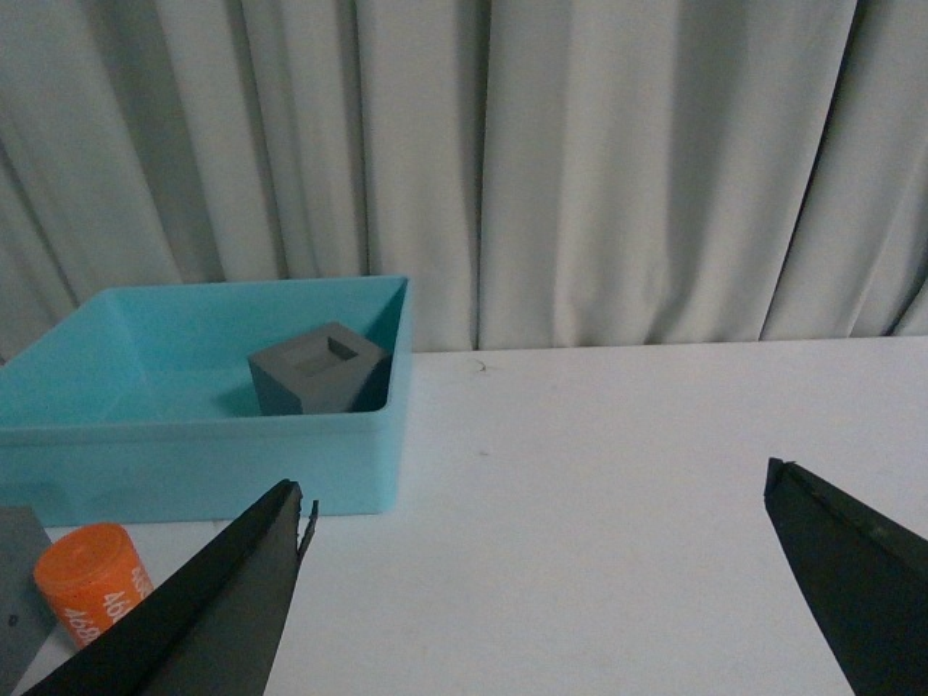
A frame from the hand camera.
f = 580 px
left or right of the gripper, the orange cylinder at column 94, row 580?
Left.
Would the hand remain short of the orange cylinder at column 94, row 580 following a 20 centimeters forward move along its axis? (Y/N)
N.
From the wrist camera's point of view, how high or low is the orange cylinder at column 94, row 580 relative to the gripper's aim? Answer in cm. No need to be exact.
Down: 19 centimeters.
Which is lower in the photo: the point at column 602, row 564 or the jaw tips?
The point at column 602, row 564.
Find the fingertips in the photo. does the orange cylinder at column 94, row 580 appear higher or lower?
Lower.
